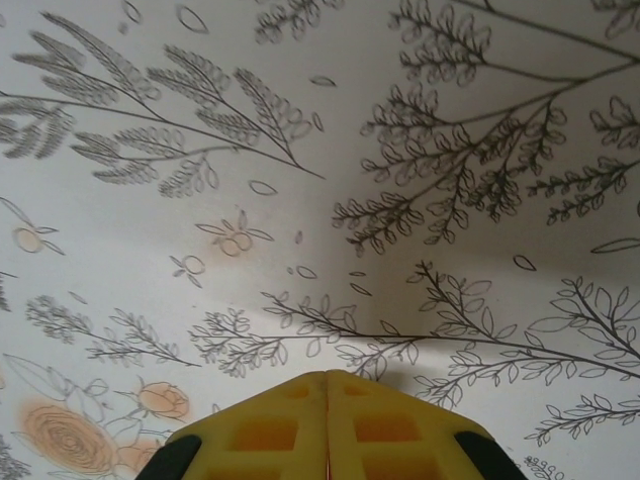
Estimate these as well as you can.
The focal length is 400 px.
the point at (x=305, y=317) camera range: 10.5cm
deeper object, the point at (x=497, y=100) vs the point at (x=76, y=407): the point at (x=76, y=407)
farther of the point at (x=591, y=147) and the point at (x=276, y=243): the point at (x=276, y=243)
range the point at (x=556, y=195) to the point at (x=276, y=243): 6.2cm
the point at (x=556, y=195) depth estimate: 7.9cm
